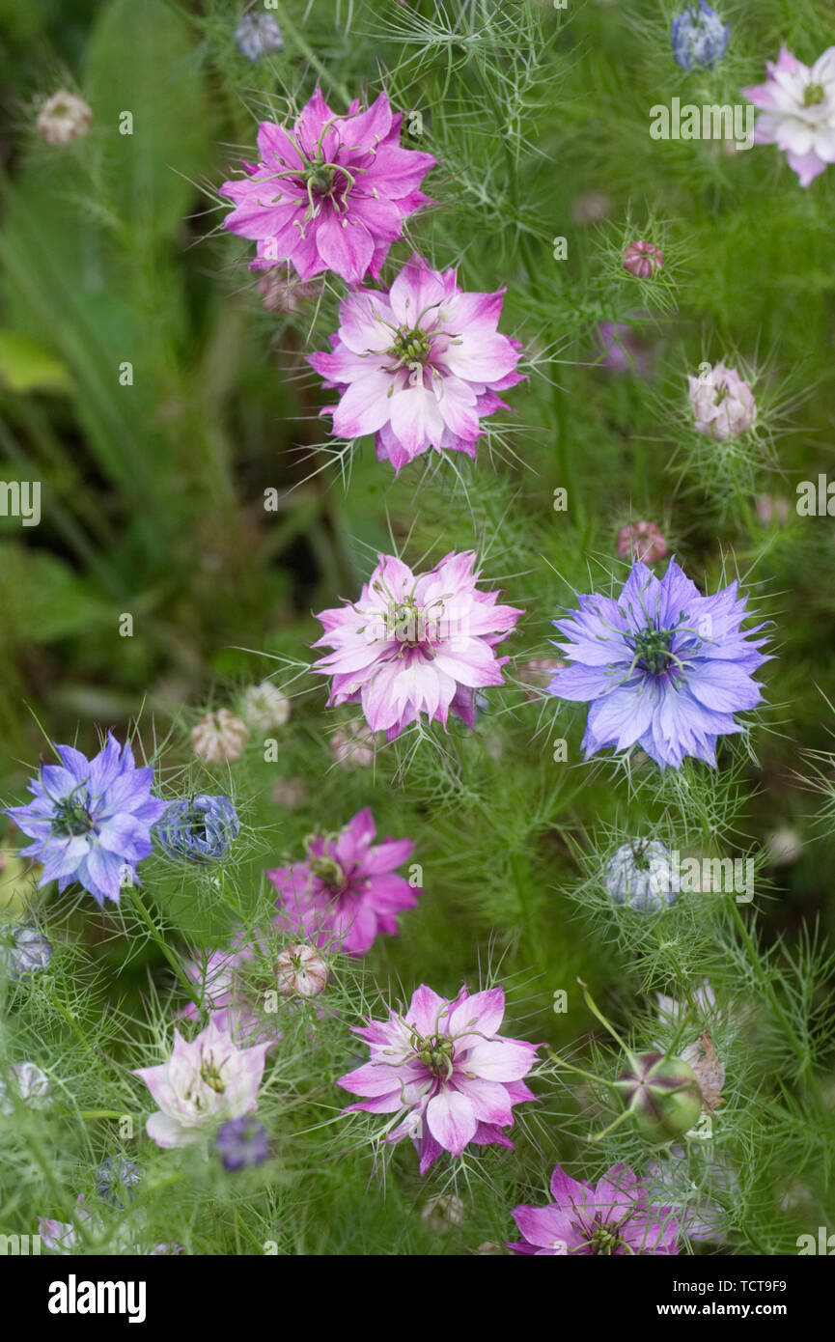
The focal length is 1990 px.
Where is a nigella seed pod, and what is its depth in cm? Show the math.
Pixel: (660, 1095)
Endpoints: (639, 1053), (682, 1135)
Apparent size = sqrt((682 - 639)^2 + (1135 - 1053)^2) = 93 px
Physical size ≈ 1.8 cm
Distance = focal length * physical size / apparent size = 1990 * 1.8 / 93 = 38.5 cm
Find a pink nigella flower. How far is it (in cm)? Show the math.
Pixel: (418, 365)
Endpoints: (334, 433), (504, 290)
Apparent size = sqrt((504 - 334)^2 + (433 - 290)^2) = 222 px
Physical size ≈ 4.8 cm
Distance = focal length * physical size / apparent size = 1990 * 4.8 / 222 = 43.0 cm
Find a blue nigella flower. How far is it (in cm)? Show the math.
Pixel: (660, 667)
Endpoints: (556, 673), (768, 659)
Apparent size = sqrt((768 - 556)^2 + (673 - 659)^2) = 212 px
Physical size ≈ 4.4 cm
Distance = focal length * physical size / apparent size = 1990 * 4.4 / 212 = 41.3 cm
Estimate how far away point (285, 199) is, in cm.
42.4
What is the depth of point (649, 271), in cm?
46.2
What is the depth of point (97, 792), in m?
0.423
